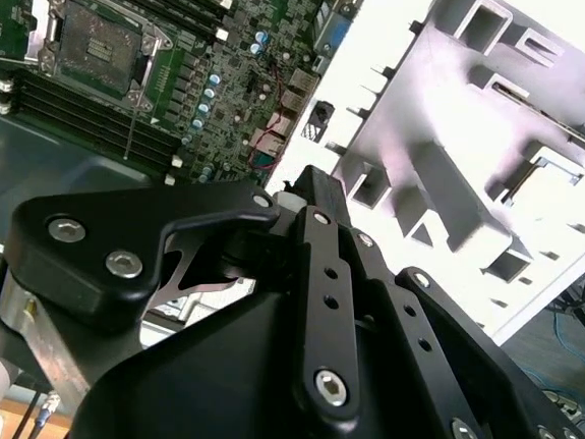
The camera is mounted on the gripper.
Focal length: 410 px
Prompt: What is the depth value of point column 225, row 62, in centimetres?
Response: about 31.9 cm

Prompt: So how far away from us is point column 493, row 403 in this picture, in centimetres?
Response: about 8.7 cm

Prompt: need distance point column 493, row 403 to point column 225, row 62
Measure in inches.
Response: about 11.8 in

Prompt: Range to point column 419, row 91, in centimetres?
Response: about 34.2 cm

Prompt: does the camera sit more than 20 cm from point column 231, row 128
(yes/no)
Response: yes

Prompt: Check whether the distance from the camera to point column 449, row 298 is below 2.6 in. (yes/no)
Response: no

